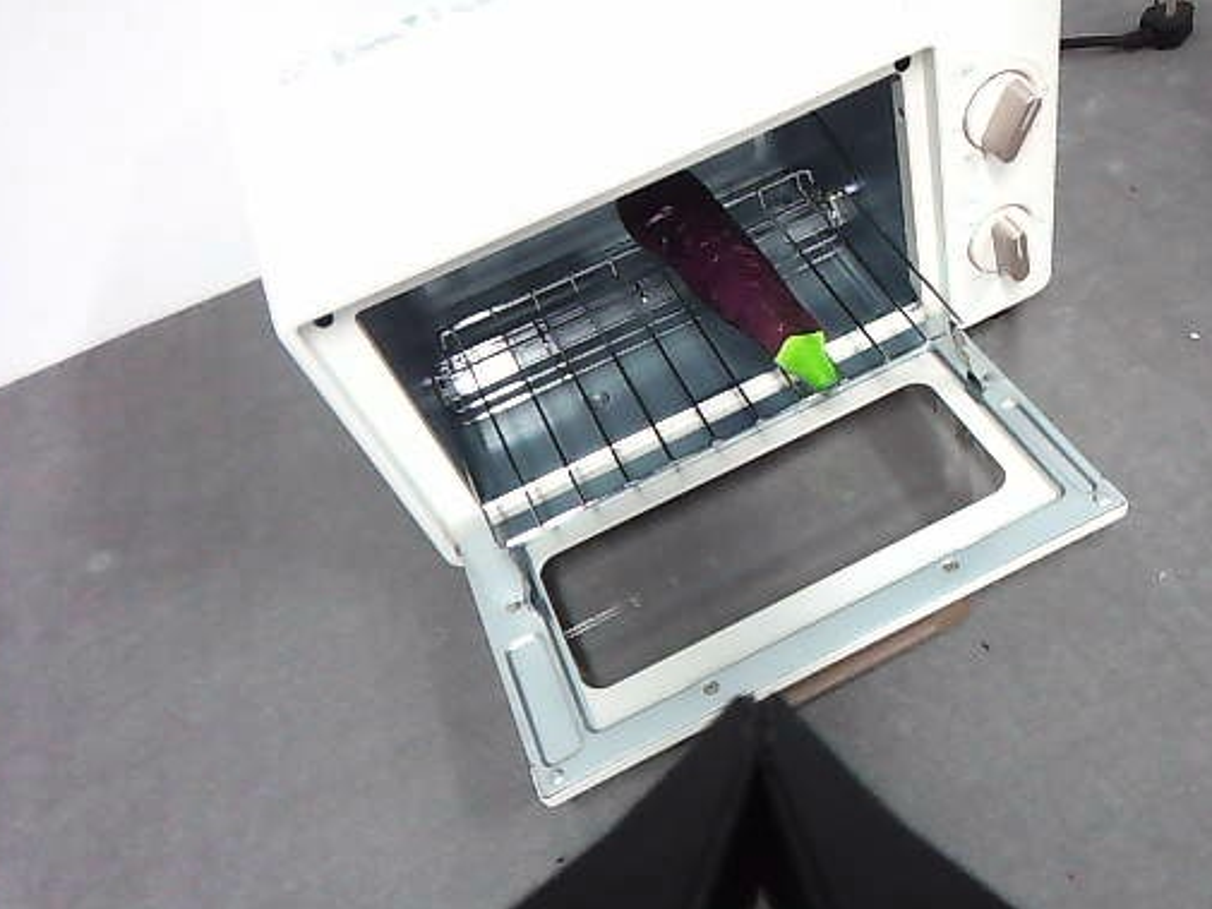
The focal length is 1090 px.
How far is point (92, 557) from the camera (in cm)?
66.6
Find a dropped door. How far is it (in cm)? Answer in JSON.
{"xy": [788, 548], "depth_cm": 57.2}
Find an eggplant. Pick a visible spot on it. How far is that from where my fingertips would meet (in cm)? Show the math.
Where the fingertips would meet: pixel (767, 773), depth ≈ 12.3 cm
Eggplant: pixel (718, 279), depth ≈ 53.6 cm
Forward = object depth - fingertip depth = 53.6 - 12.3 = 41.3 cm
Right of the fingertips ≈ -2.1 cm
Down from the fingertips ≈ -14.5 cm
Straight-line distance = √(forward² + right² + down²) = √(41.3² + (-2.1)² + (-14.5)²) = 43.8 cm
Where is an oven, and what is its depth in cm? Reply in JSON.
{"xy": [690, 152], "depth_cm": 44.5}
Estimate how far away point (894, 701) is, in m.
0.509
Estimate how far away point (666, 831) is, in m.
0.095
